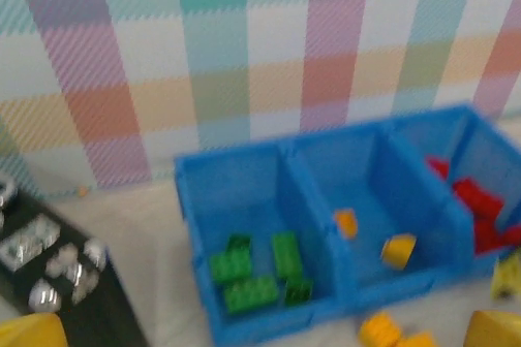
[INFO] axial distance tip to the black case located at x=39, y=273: 166 mm
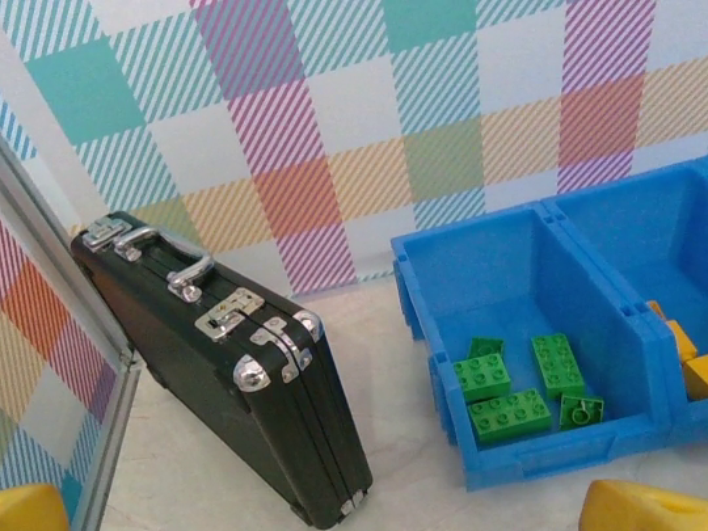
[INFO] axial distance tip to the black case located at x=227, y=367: 190 mm
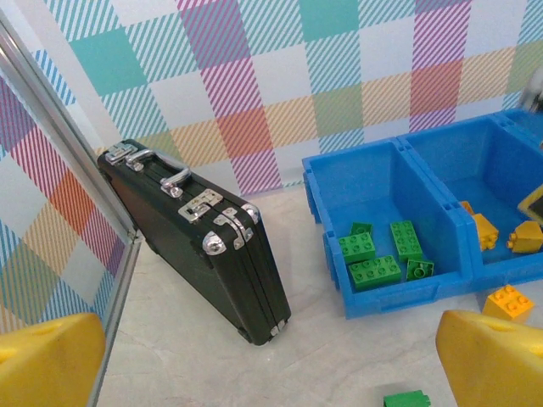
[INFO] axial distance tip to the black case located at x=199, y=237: 192 mm
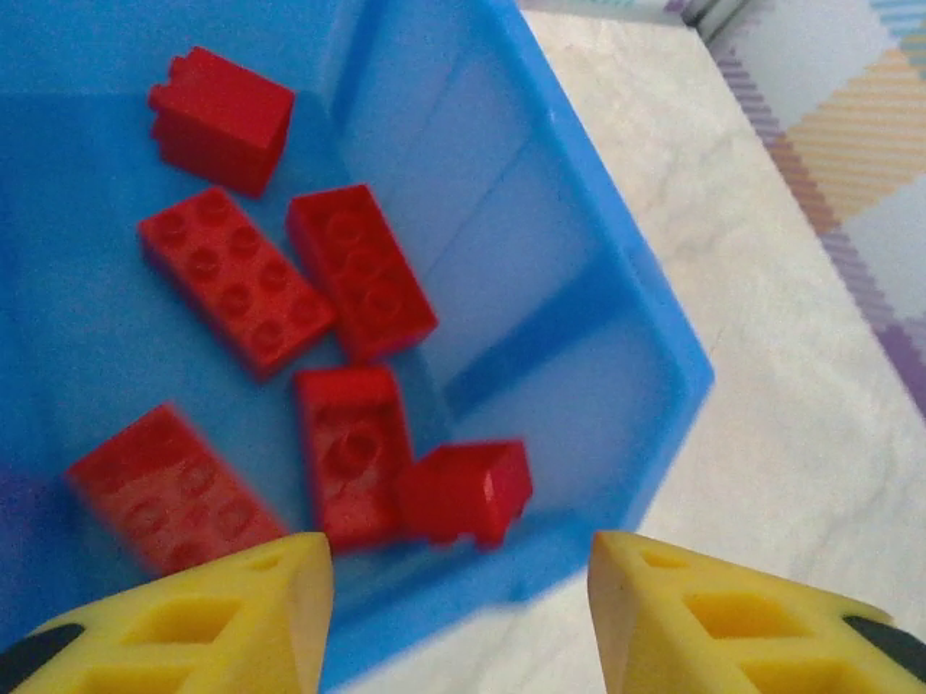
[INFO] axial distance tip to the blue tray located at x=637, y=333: 55 mm
